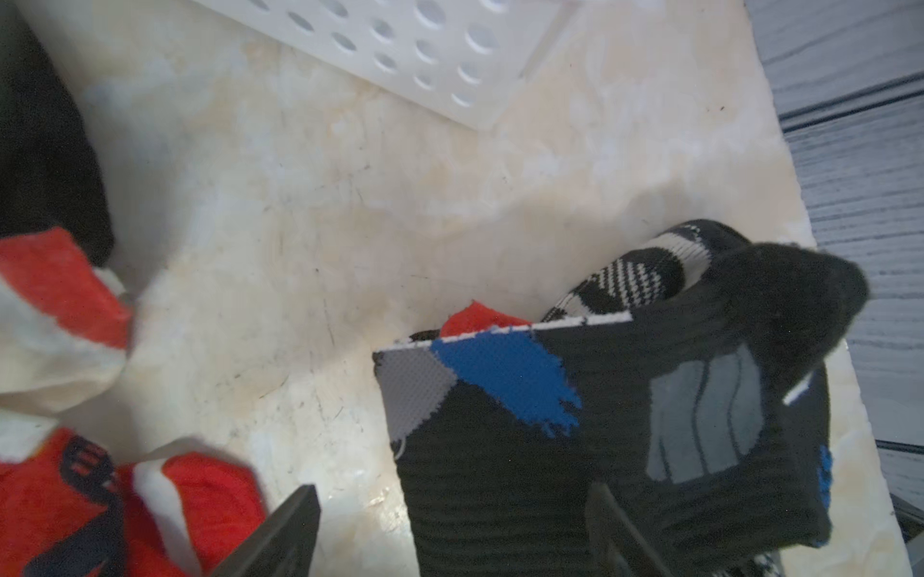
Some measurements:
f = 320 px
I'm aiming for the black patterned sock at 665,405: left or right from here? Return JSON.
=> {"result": "right"}
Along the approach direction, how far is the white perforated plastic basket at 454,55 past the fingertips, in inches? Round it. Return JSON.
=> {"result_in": 2}
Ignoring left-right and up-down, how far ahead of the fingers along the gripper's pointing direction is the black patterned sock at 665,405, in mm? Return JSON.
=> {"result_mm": 12}
